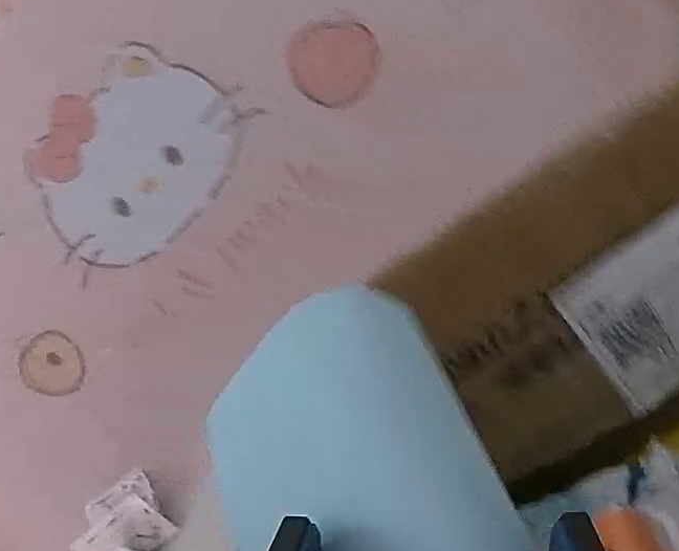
Input: How far away from the viewer does the point at (148,432) sit (inches)?
Output: 21.5
Input: How far away from the viewer does the point at (635,502) sit (inches)?
Output: 9.0
Input: How far away from the viewer does the point at (676,447) sit (inches)?
Output: 11.1
